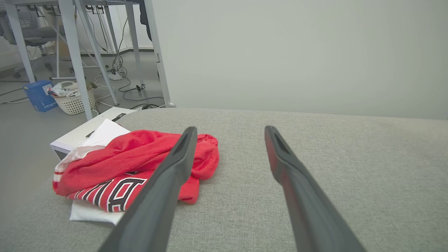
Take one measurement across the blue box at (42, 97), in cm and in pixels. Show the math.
Actual span: about 20.8 cm
Edges: (36, 82), (47, 110)
Apparent span = sqrt((47 - 36)^2 + (110 - 82)^2) = 30 px
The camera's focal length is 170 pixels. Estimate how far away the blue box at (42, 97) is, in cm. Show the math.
Depth = focal length * actual span / apparent span = 170 * 20.8 / 30 = 117.9 cm
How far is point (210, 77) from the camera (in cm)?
66.7
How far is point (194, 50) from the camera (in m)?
0.621
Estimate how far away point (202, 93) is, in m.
0.714
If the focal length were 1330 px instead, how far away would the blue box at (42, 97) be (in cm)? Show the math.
Depth = focal length * actual span / apparent span = 1330 * 20.8 / 30 = 922.1 cm
